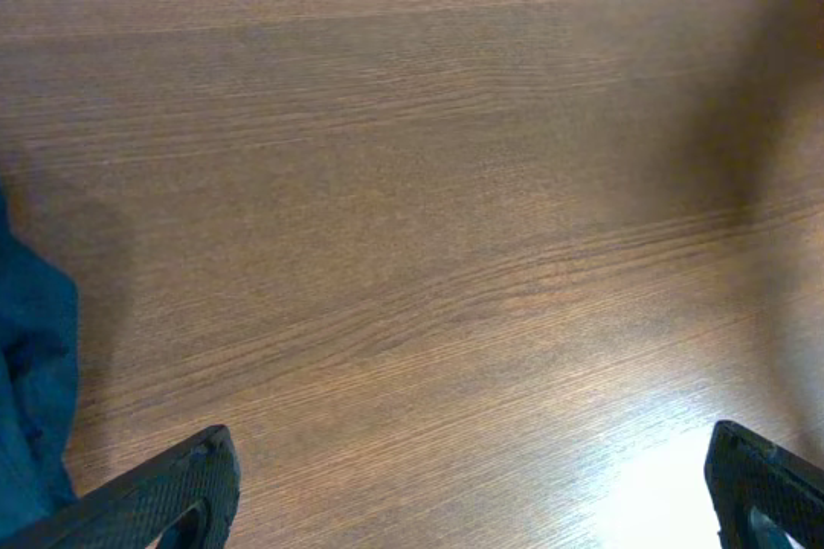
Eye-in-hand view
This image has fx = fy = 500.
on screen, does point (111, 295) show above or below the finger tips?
above

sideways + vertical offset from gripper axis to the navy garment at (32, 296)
left 0.241 metres, then down 0.055 metres

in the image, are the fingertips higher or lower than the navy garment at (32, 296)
lower

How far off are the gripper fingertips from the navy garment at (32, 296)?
0.296 metres

